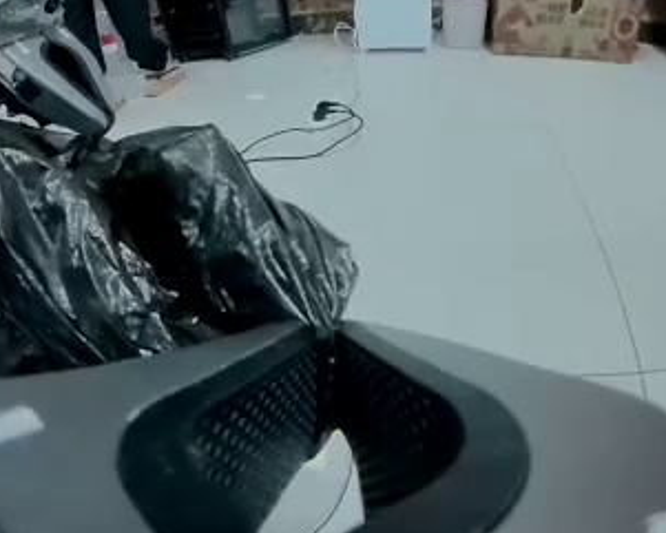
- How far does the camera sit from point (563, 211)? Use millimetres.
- About 535mm
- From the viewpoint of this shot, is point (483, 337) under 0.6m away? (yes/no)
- Yes
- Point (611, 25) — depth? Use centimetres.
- About 80.5cm
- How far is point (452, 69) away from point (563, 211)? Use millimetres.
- About 726mm
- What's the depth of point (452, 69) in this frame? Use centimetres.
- About 97.2cm
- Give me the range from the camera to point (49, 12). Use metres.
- About 0.174m
